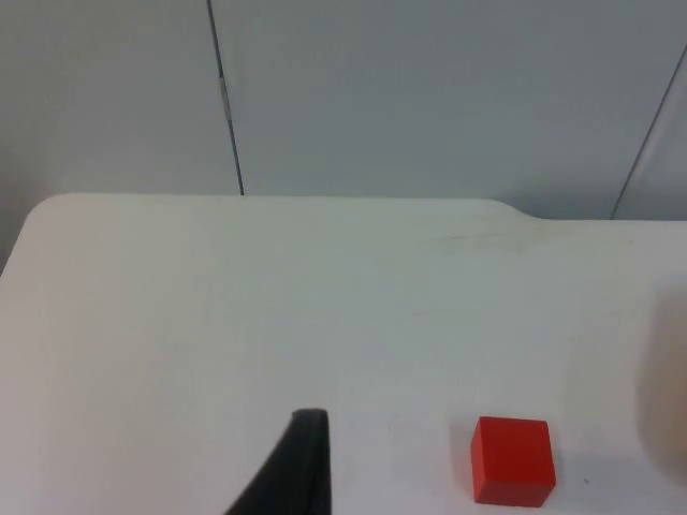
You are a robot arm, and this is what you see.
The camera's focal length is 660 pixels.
Operator: Is the distance from the camera to the surface at column 450, row 201 smaller than the distance from the camera to the red cube at column 514, row 460? Answer in JSON.
Robot: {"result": false}
Operator: Is the distance from the camera to the surface at column 519, row 458 smaller than the distance from the camera to the surface at column 509, row 49? Answer in JSON.
Robot: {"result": true}
Operator: Is the distance from the camera to the surface at column 633, row 233 smaller than the distance from the camera to the surface at column 572, row 479? Answer in JSON.
Robot: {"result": false}
Operator: please estimate depth for the surface at column 516, row 81
[centimetres] Answer in JSON.
Robot: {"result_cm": 59.4}
Operator: How far away from the viewer does the surface at column 658, row 357 sit in centimetres? Answer in JSON.
Robot: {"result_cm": 58.4}
Operator: Can you measure the red cube at column 514, row 460 to the surface at column 633, row 233 in centimetres? Answer in JSON.
Robot: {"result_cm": 32.9}
Operator: What is the true 3D distance from the surface at column 572, row 479 to the surface at column 519, row 458 in centimetres? Answer in JSON.
Robot: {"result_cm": 7.2}
